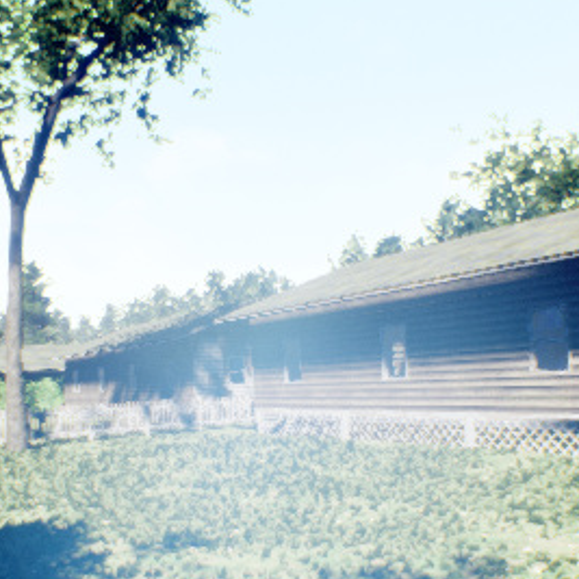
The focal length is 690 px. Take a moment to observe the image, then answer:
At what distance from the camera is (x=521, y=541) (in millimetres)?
8506

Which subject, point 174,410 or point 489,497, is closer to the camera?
point 489,497

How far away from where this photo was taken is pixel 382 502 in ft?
37.5

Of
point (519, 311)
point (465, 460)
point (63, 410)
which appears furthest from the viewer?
point (63, 410)

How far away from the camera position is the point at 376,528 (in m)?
9.50

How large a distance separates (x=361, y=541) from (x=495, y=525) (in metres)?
1.94

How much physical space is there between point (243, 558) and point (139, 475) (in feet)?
26.0

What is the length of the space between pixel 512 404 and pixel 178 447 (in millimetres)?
10472

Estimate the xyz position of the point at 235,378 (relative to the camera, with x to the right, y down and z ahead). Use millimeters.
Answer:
(-3783, 6335, 46825)

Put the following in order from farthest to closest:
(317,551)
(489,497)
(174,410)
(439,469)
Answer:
(174,410) → (439,469) → (489,497) → (317,551)

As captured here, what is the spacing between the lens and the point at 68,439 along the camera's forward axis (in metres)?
28.0

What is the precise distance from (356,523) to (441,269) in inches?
389

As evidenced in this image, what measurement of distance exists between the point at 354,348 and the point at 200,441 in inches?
268

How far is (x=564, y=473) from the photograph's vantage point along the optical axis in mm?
13122

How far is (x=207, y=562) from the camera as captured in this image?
800 cm

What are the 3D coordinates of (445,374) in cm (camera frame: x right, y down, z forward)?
(413, 238, 1863)

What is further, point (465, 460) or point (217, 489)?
point (465, 460)

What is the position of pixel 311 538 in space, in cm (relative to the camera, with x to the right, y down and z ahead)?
(28, 338, 898)

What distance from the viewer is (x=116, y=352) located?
42072mm

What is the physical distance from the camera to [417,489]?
487 inches

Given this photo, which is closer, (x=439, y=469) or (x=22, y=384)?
(x=439, y=469)

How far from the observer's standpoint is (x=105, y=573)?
24.8 feet

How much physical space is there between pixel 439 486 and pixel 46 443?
1822 cm
